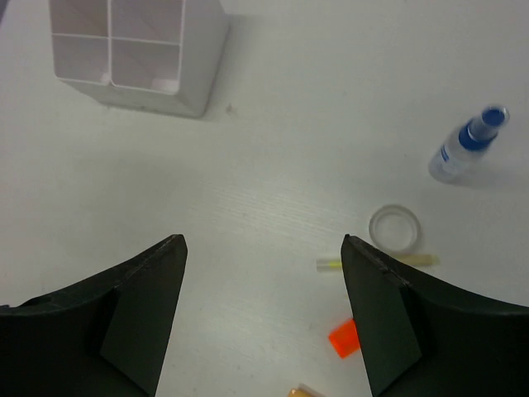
If this photo were placed immediately to the right of another photo, would the bottle seen at x=464, y=149 be closer to the join than to this photo's outer edge? no
If you index the photo as a matrix with rows counted from the top, does the tape roll seen at x=394, y=228 sit in an earlier row than the bottle seen at x=464, y=149? no
